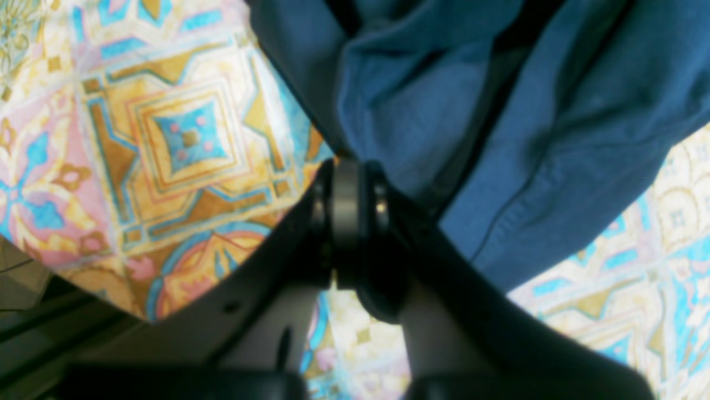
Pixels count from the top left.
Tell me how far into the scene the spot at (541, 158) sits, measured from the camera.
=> About 14.5 cm.
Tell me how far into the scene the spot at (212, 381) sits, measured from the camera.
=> About 3.7 cm.
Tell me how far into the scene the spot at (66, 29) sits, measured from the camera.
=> About 14.2 cm.
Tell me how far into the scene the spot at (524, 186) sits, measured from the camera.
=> About 14.4 cm.
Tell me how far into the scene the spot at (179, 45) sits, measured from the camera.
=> About 14.5 cm.
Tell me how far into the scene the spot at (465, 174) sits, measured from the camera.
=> About 14.2 cm.
